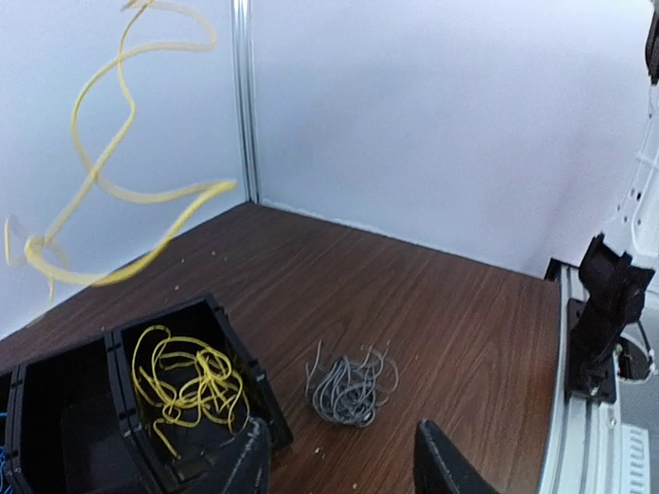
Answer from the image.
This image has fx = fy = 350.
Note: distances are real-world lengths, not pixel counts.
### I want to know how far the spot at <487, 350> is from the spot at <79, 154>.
69.4 cm

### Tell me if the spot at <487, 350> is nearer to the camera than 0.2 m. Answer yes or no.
no

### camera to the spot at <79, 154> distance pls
46.4 cm

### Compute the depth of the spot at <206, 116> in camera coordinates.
67.8 cm

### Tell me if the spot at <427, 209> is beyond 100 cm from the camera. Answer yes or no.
no

